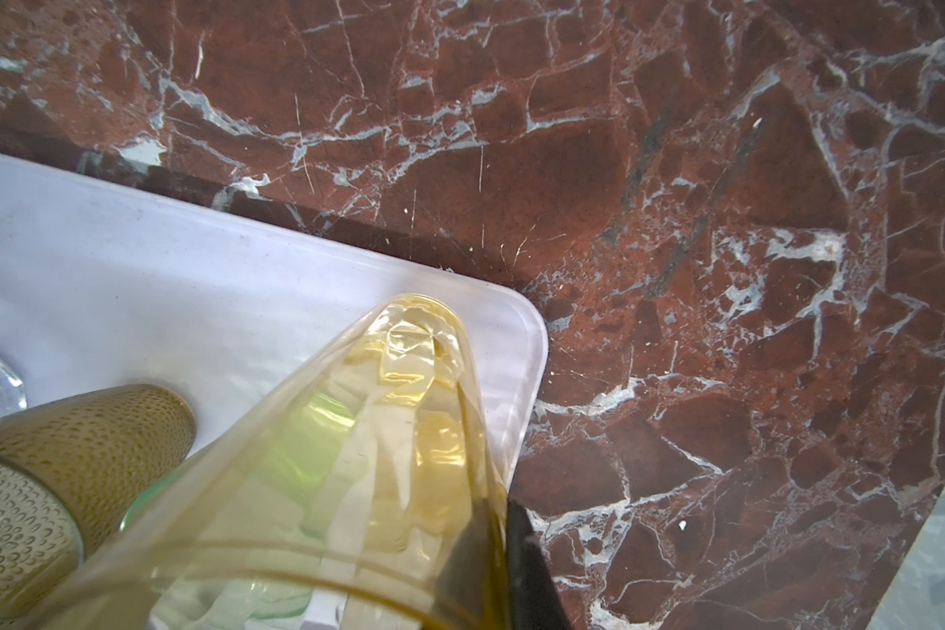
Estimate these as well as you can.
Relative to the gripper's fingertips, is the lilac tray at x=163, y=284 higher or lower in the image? Higher
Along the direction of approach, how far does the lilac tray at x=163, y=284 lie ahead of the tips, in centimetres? 11.5 centimetres
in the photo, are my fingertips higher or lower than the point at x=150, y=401 Lower
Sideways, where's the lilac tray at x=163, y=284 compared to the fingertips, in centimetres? Left 17.9 centimetres
